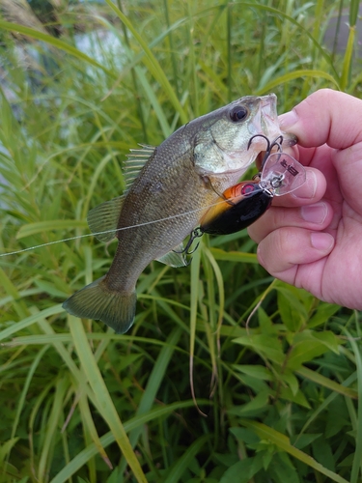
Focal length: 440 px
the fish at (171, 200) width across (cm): 4.6
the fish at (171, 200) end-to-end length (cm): 14.4
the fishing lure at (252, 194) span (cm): 6.5
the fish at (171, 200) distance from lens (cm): 21.5
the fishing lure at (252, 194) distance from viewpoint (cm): 19.8
